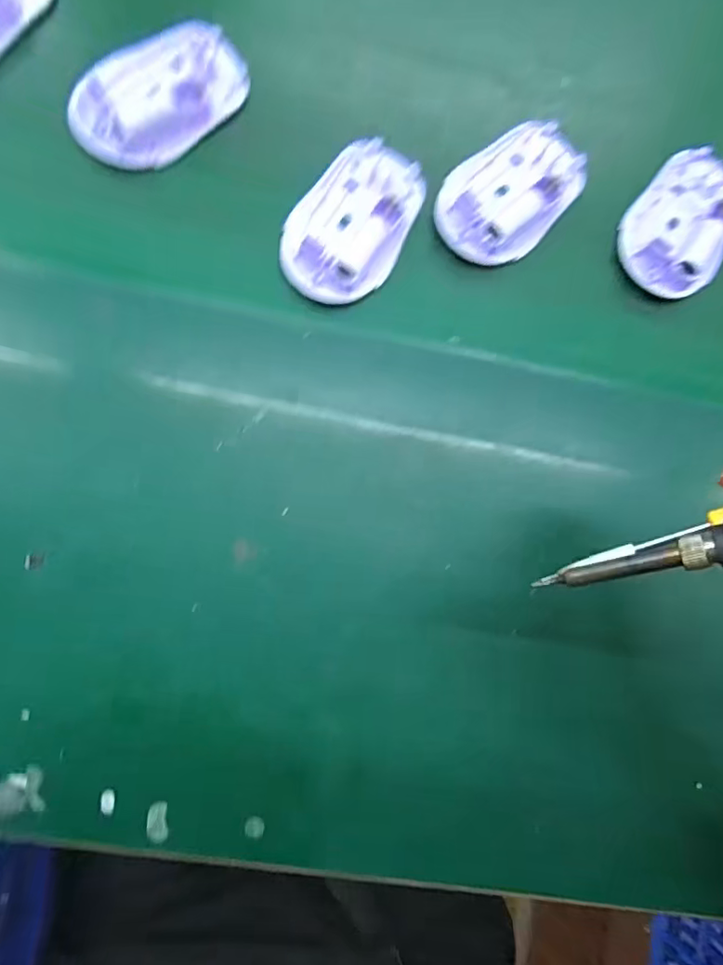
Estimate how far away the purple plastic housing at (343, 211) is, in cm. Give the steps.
Edges: (398, 153), (304, 298)
Real span ≈ 9.7 cm
Apparent span = √((398 - 304)² + (298 - 153)²) = 173 px
Focal length ≈ 560 px
Depth = focal length · real span / apparent span = 560 · 9.7 / 173 = 31.4 cm
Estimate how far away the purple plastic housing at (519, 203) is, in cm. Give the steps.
Edges: (450, 251), (564, 137)
Real span ≈ 9.4 cm
Apparent span = √((564 - 450)² + (251 - 137)²) = 161 px
Depth = focal length · real span / apparent span = 560 · 9.4 / 161 = 32.7 cm
